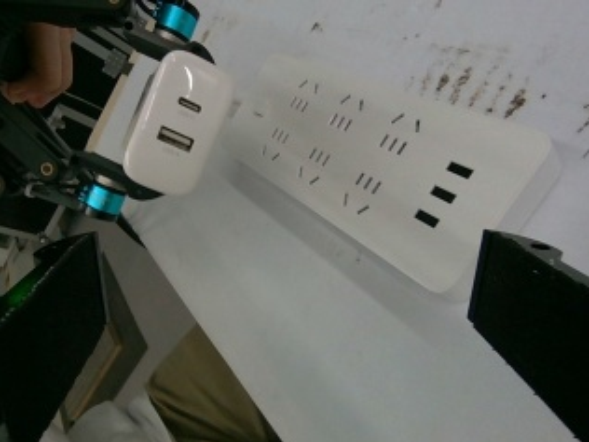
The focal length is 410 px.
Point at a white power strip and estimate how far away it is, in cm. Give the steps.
Location: (418, 172)
Endpoints: (340, 228), (424, 100)
Apparent size = sqrt((424 - 340)^2 + (228 - 100)^2) = 153 px
Actual size: about 8.3 cm
Depth = focal length * actual size / apparent size = 410 * 8.3 / 153 = 22.2 cm
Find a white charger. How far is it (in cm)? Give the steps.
Location: (181, 110)
Endpoints: (149, 187), (204, 61)
Apparent size = sqrt((204 - 149)^2 + (187 - 61)^2) = 137 px
Actual size: about 4.6 cm
Depth = focal length * actual size / apparent size = 410 * 4.6 / 137 = 13.8 cm
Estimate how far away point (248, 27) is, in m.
0.402
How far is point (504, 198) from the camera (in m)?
0.180
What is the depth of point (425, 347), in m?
0.211
